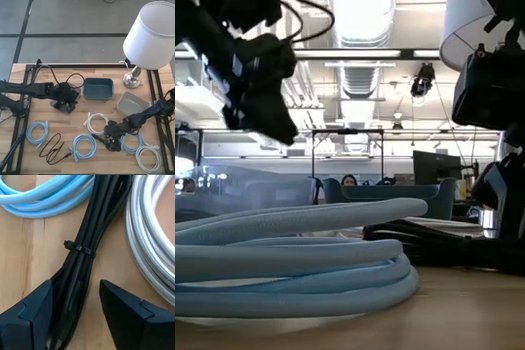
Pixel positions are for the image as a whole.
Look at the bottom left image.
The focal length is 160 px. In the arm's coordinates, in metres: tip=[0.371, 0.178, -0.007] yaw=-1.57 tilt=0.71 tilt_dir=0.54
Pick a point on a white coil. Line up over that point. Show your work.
White coil: at (167, 262)
Spot straight below the gripper: (80, 288)
Gap right in the image ≈ 0.053 m
Gap up in the image ≈ 0.013 m
Image right, in the arm's axes = (cos(yaw), sin(yaw)) = (cos(-1.57), sin(-1.57)) = (0.001, -1.000)
Image up, in the arm's axes = (-sin(yaw), cos(yaw)) = (1.000, 0.001)
Move = gap right × image right + gap up × image up = 0.053 × (0.001, -1.000) + 0.013 × (1.000, 0.001) = (0.013, -0.053) m
New position = tip + move = (0.371, 0.178) + (0.013, -0.053) = (0.384, 0.125) m
Length of the move = √(0.013² + (-0.053)²) = 0.055 m
Lined up before moving (within 0.02 m)? 0.055 ≥ 0.02, so no
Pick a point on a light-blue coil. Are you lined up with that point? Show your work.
Light-blue coil: at (31, 194)
Spot straight below the gripper: (80, 288)
Gap right in the image ≈ -0.030 m
Gap up in the image ≈ 0.070 m
Image right, in the arm's axes = (cos(yaw), sin(yaw)) = (cos(-1.57), sin(-1.57)) = (0.001, -1.000)
Image up, in the arm's axes = (-sin(yaw), cos(yaw)) = (1.000, 0.001)
Move = gap right × image right + gap up × image up = -0.030 × (0.001, -1.000) + 0.070 × (1.000, 0.001) = (0.070, 0.030) m
New position = tip + move = (0.371, 0.178) + (0.070, 0.030) = (0.441, 0.208) m
Length of the move = √(0.070² + 0.030²) = 0.076 m
Lined up (within 0.02 m)? 0.076 ≥ 0.02, so no
